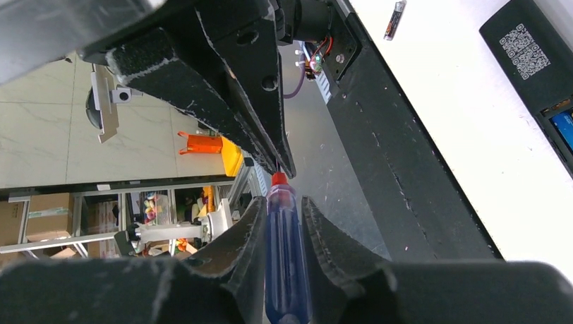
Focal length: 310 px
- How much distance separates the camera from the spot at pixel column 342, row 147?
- 475 mm
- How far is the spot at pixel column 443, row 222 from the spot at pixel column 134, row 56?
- 325 mm
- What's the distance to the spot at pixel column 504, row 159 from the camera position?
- 261 mm
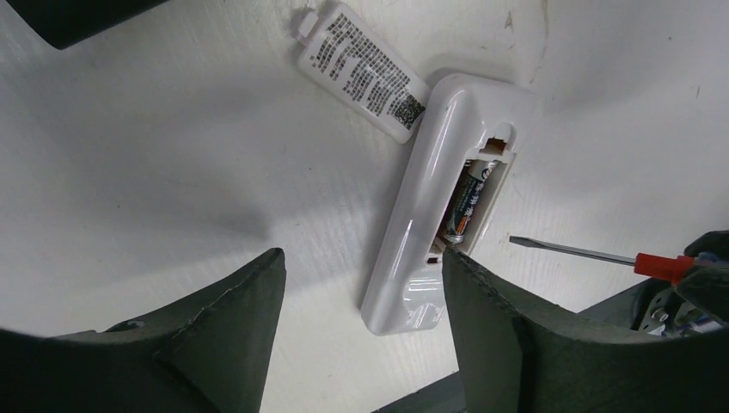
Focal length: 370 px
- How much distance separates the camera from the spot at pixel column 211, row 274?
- 149 mm
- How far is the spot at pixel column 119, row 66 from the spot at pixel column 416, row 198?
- 103 mm
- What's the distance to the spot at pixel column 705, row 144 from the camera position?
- 231 mm
